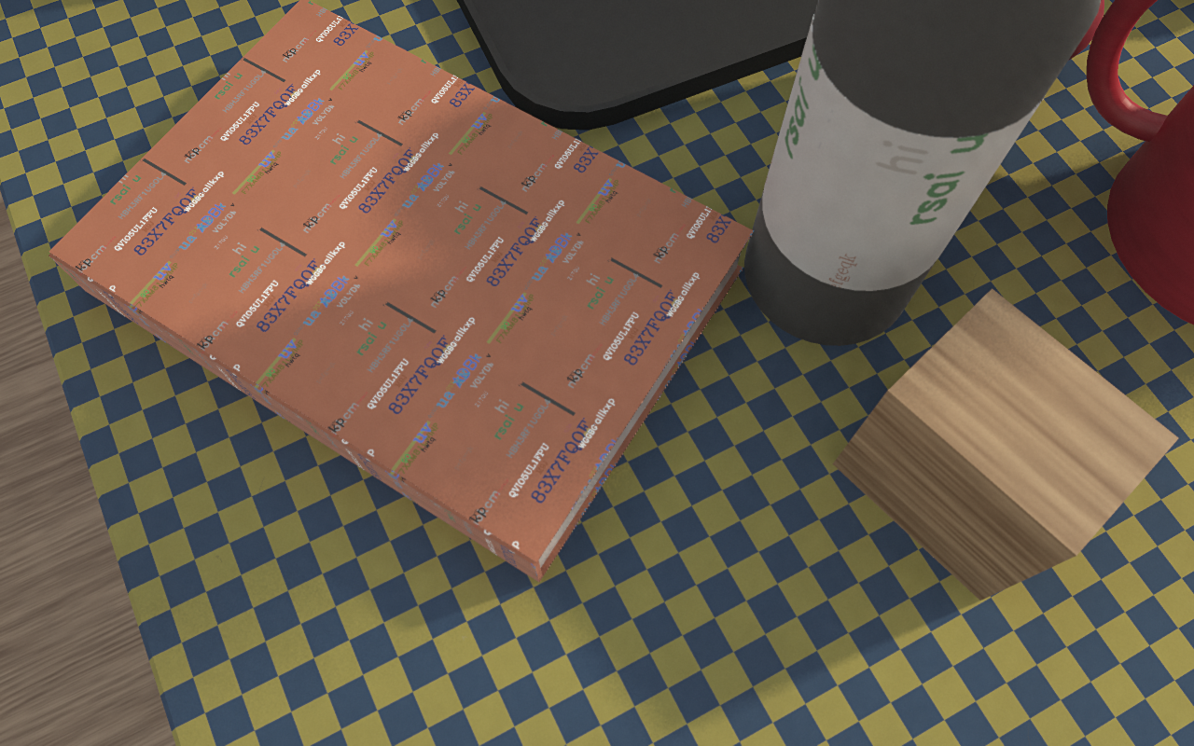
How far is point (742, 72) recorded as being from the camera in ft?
1.216

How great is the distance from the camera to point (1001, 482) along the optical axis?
0.242 m

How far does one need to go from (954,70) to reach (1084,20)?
29mm

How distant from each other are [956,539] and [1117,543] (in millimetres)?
64

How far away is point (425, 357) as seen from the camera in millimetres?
297

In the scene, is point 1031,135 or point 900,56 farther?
point 1031,135

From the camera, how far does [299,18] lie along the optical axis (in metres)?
0.352

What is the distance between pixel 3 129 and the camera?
363mm

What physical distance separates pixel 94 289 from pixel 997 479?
0.288m

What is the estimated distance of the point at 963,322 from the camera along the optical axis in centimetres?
26.0

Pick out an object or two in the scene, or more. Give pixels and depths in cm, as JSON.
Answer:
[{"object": "book", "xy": [413, 276], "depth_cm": 30.8}]

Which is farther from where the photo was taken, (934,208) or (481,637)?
(481,637)

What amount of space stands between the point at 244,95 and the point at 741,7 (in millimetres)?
198

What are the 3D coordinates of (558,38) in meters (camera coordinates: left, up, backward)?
(0.016, 0.134, -0.378)

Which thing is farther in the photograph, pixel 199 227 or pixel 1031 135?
pixel 1031 135

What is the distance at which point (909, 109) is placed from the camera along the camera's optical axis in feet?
0.709

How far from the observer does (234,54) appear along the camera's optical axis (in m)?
0.378

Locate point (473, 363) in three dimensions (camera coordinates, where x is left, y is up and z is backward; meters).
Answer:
(0.039, 0.003, -0.296)
